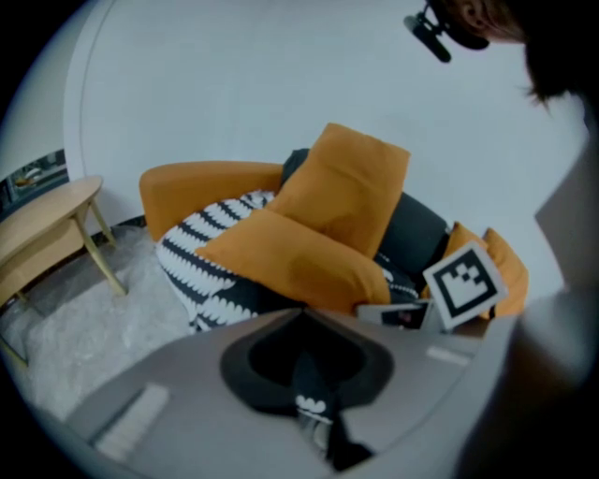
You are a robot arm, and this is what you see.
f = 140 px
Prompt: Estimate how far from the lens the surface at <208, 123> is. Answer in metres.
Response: ~0.662 m

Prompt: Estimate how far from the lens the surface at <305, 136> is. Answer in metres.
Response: ~0.627 m

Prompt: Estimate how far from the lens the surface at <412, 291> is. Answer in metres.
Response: ~0.408 m

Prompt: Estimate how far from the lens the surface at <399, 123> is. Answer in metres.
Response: ~0.419 m

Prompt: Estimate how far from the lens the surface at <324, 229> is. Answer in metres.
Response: ~0.378 m

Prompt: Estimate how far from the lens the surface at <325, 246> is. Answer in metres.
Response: ~0.233 m

